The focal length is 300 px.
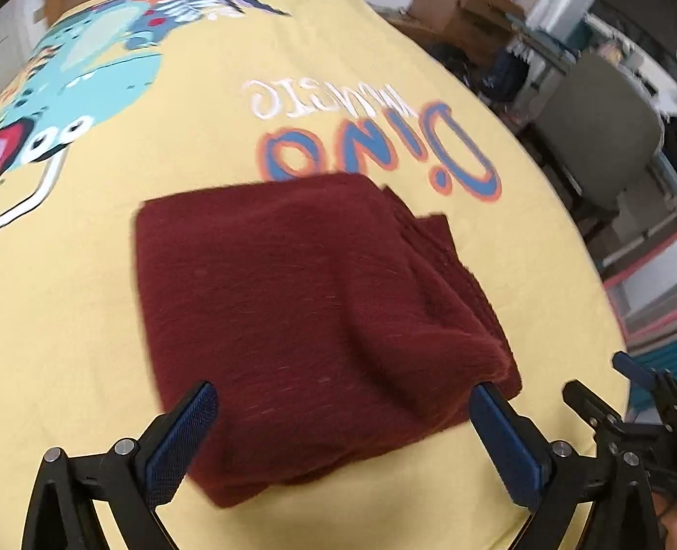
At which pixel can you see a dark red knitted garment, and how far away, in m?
[310, 307], 0.184 m

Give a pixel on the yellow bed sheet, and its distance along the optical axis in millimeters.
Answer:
(95, 333), 194 millimeters

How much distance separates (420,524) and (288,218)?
281 mm

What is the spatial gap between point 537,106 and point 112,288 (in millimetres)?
2051

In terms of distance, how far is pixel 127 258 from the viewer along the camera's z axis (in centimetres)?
22.8

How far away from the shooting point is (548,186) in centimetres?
46.7

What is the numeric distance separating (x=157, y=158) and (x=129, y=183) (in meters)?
0.045

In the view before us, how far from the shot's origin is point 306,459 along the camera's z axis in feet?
0.484

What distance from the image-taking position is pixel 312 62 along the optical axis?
457 mm

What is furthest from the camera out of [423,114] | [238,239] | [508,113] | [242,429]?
[508,113]

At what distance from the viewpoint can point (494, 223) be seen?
35.0cm

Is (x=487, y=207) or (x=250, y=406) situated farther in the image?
(x=487, y=207)

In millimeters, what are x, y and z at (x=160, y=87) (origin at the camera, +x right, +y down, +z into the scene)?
(-286, -310, 352)

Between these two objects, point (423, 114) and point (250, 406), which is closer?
point (250, 406)

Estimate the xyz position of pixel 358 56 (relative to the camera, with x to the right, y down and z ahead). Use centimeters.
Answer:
(4.1, -47.1, 51.8)

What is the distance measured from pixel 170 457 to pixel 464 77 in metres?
1.847

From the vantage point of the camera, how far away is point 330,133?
35.0 centimetres

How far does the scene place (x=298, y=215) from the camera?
207mm

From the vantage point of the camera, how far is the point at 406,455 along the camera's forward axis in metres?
0.216
